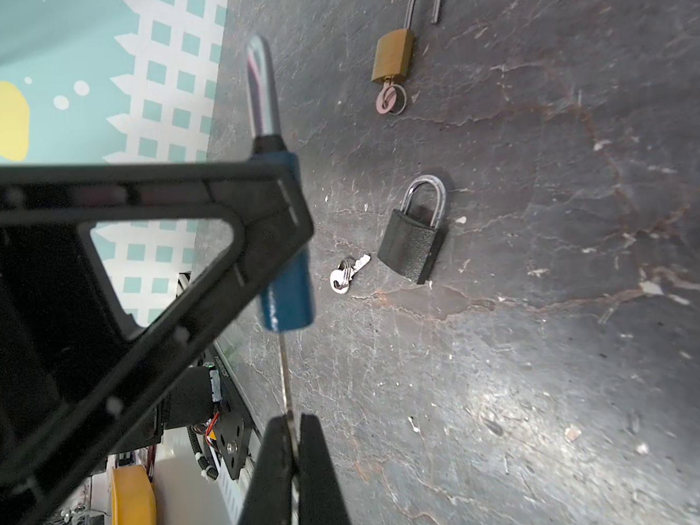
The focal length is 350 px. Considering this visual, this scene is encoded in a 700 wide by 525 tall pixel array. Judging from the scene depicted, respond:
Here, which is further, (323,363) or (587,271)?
(323,363)

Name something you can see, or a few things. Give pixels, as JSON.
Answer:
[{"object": "key", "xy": [284, 371]}]

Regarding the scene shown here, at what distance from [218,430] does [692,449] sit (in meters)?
0.400

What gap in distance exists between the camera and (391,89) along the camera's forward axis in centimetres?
21.7

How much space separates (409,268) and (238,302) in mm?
136

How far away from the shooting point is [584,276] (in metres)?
0.143

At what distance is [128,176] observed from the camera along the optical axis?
0.055m

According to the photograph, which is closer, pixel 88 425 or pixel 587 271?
pixel 88 425

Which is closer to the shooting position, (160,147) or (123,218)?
(123,218)

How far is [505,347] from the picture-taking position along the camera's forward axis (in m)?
0.164

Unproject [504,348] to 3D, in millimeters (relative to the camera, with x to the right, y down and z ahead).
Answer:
(64, 34, 164)

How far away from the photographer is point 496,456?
16.5 cm

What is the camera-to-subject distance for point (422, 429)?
0.195 meters

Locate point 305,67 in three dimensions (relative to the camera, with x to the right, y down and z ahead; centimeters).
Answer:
(-4.2, -16.6, 30.9)

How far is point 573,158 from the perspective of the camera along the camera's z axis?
5.77 inches

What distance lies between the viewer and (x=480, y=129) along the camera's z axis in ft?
0.577

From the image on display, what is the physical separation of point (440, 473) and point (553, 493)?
51 mm
